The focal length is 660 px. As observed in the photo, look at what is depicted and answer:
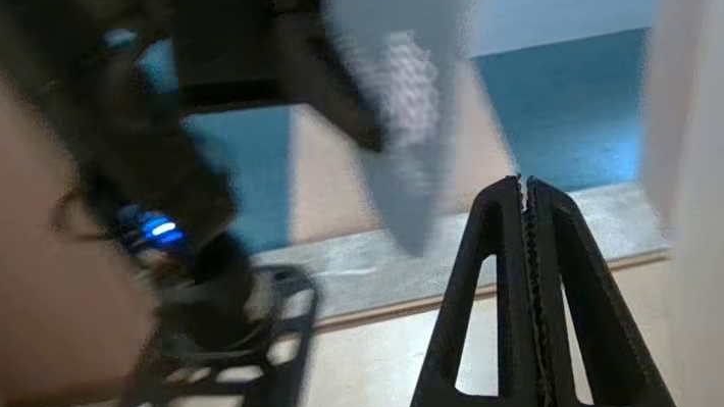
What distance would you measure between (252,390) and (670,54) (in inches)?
34.51

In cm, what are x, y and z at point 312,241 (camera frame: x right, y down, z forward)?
(-10.2, 8.4, 147.2)

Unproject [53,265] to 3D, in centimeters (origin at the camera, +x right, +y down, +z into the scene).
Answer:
(-46.7, 9.8, 108.4)

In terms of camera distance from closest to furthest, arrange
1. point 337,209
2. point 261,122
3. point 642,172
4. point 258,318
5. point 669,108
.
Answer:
point 258,318
point 669,108
point 642,172
point 337,209
point 261,122

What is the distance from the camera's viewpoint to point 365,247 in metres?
1.404

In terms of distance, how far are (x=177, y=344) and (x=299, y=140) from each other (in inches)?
49.71

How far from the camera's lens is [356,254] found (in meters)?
1.389

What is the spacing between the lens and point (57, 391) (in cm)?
123.5

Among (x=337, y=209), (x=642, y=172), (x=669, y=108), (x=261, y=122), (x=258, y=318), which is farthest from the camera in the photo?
(x=261, y=122)

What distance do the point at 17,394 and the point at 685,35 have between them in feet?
4.163

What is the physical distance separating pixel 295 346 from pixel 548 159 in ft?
3.539

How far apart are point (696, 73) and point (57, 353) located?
111.9 cm

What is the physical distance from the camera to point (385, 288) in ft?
4.277

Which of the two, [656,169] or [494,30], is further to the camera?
[494,30]

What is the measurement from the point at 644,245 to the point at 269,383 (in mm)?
933

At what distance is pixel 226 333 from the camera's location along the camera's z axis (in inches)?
21.90

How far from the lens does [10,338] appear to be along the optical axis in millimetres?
1156

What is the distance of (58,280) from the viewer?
3.610 ft

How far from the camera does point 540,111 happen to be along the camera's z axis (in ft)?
5.465

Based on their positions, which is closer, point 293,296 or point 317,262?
point 293,296

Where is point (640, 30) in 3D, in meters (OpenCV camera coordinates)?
(0.813, -0.507, 1.839)

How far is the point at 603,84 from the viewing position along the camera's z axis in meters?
1.681

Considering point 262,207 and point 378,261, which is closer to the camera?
point 378,261
